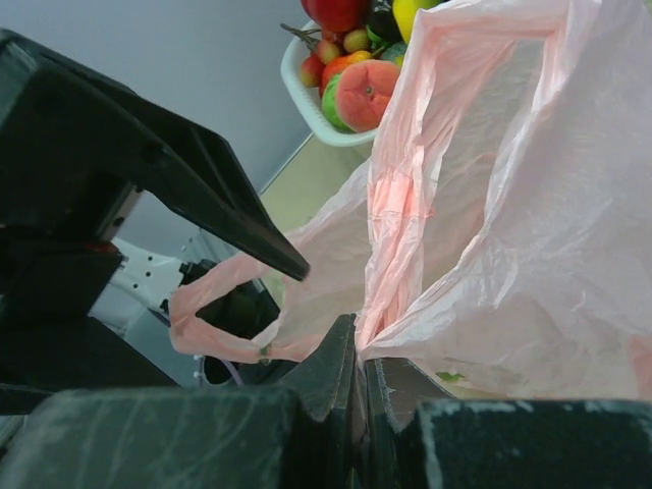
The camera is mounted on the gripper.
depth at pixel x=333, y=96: 51.8 cm
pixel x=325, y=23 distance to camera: 58.8 cm
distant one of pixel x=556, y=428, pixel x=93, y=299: pixel x=93, y=299
